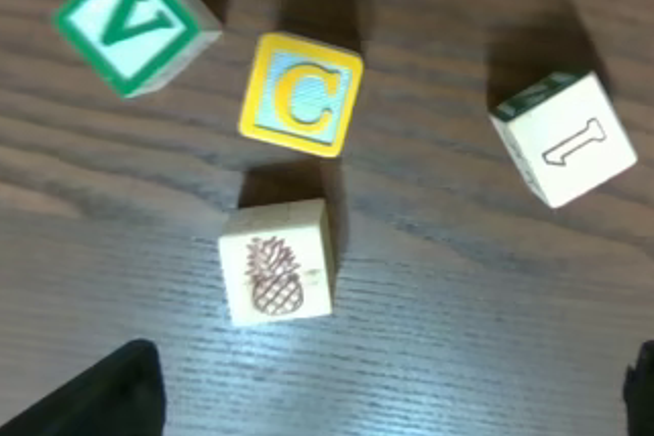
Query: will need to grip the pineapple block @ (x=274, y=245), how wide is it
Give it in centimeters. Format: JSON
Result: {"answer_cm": 3.2}
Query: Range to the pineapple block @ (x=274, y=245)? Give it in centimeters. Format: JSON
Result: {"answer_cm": 19.4}
